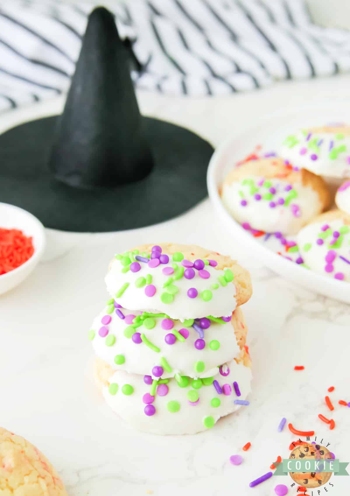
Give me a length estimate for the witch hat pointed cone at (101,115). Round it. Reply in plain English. It comes to about 4 inches.
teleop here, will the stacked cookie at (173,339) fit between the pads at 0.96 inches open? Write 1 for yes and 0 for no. 0
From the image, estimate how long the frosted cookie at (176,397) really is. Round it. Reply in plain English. 2 inches.
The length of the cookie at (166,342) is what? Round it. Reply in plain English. Around 2 inches long.
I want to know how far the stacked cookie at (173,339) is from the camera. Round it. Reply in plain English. Roughly 13 inches from the viewpoint.
